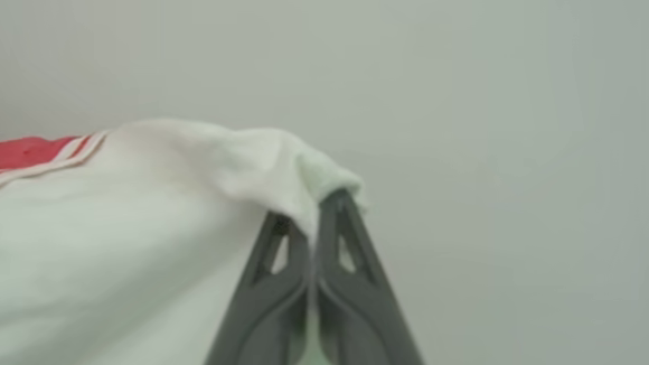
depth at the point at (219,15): 29.6 centimetres
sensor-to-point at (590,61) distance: 30.5 centimetres
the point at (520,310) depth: 36.4 centimetres
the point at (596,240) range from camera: 34.2 centimetres
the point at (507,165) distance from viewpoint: 32.8 centimetres
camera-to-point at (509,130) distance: 32.0 centimetres
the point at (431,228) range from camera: 34.2 centimetres
